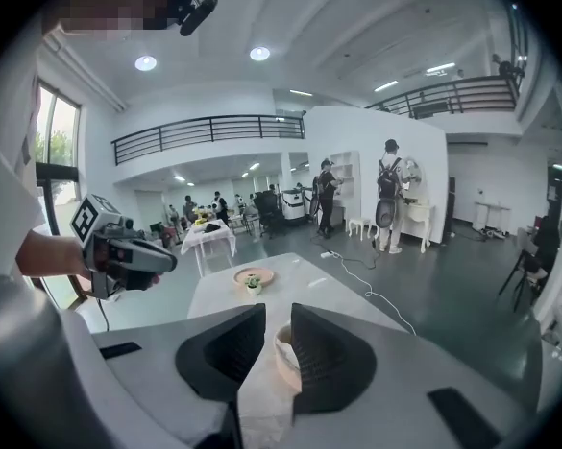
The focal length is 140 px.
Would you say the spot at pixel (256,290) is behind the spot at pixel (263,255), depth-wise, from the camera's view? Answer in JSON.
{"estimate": false}
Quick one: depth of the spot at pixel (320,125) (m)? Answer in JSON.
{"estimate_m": 3.64}
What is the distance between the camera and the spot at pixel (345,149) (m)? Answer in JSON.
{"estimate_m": 3.21}
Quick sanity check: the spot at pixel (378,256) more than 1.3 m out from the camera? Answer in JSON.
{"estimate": true}
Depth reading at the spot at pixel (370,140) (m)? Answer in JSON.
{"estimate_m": 2.61}
